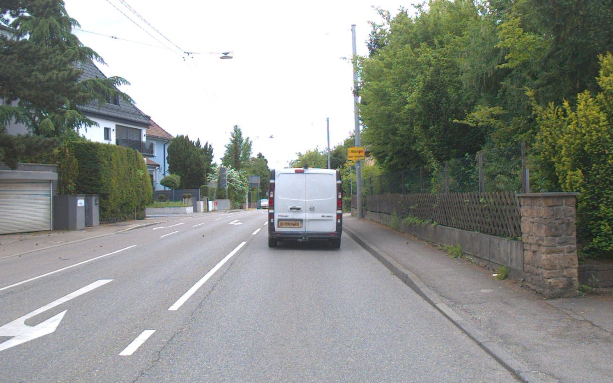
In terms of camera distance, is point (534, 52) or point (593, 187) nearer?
point (593, 187)

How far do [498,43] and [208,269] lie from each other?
774 centimetres

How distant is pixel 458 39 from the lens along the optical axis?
17.6 metres

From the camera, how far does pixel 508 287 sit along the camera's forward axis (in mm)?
8838

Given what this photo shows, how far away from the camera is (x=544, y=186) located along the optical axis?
9617 millimetres

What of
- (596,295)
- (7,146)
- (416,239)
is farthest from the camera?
(7,146)

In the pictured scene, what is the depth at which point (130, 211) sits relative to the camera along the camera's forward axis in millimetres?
32849

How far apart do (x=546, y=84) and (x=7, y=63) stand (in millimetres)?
17852

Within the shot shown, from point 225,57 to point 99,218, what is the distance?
9169mm

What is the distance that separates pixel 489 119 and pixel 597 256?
4774 mm

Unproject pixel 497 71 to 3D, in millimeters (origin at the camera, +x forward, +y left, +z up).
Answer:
(13815, -4206, 2518)

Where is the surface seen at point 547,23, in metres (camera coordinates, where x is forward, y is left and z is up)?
(9.97, -3.84, 2.56)

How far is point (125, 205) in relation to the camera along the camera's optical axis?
106 ft

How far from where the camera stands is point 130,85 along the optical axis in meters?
33.9

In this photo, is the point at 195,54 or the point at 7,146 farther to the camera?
the point at 195,54

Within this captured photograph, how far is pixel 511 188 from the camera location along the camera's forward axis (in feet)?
34.1

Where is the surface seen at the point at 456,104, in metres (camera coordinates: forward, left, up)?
(14.97, -3.59, 1.97)

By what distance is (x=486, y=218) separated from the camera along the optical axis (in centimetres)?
1111

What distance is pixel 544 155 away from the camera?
9572 millimetres

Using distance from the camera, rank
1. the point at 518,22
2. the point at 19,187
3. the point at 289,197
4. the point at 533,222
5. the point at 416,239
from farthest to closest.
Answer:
the point at 19,187 > the point at 416,239 > the point at 289,197 > the point at 518,22 > the point at 533,222

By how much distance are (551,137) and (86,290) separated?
7206mm

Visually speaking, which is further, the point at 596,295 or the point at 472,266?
the point at 472,266

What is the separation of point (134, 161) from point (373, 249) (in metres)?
21.9
